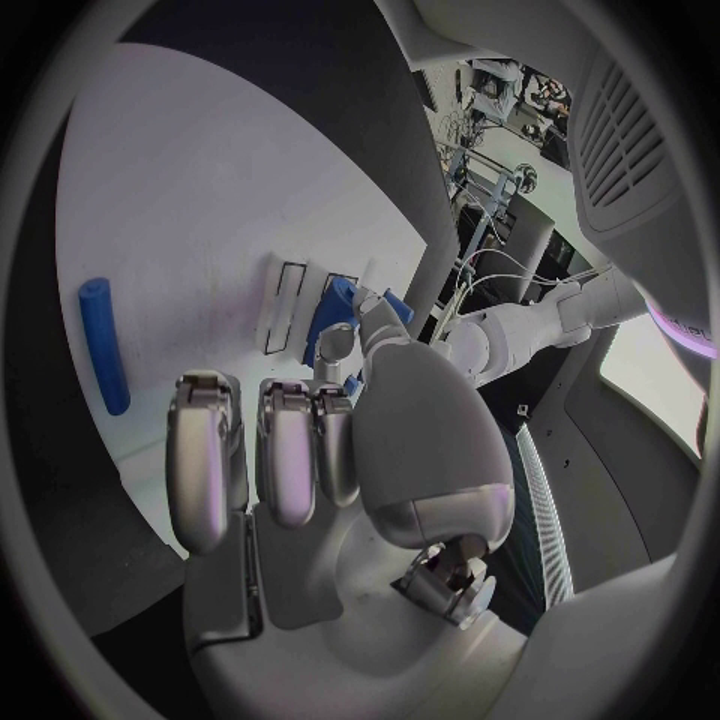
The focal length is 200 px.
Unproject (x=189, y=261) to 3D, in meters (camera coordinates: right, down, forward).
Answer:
(-0.080, -0.038, 0.074)

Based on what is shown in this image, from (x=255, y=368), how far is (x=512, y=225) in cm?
175.6

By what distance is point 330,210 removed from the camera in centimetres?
13.2

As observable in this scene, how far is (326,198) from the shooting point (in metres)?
0.123

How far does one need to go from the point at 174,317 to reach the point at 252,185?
0.068 m

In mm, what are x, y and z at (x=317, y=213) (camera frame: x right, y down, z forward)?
(-26, -81, 124)

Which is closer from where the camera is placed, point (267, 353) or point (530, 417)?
point (267, 353)

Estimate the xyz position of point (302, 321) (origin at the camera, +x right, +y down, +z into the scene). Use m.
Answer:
(-0.040, -0.023, 0.147)

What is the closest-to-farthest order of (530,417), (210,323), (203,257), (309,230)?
1. (203,257)
2. (210,323)
3. (309,230)
4. (530,417)

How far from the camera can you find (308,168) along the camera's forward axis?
0.100 metres

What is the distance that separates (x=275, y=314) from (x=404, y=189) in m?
0.179

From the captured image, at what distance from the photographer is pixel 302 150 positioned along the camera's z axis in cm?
9.1

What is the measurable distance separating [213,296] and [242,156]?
6.1 centimetres

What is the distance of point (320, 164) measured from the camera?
105 mm

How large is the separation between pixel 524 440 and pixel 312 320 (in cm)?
350.8

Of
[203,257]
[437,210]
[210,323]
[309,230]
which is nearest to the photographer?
[203,257]

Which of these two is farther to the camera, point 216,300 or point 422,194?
point 422,194

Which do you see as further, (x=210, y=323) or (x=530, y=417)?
(x=530, y=417)

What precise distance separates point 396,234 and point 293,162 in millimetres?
161

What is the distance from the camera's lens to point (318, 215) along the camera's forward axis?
0.126 m

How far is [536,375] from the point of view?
7.293 ft

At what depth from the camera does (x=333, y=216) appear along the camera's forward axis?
137 mm

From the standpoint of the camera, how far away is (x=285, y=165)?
8.9 centimetres
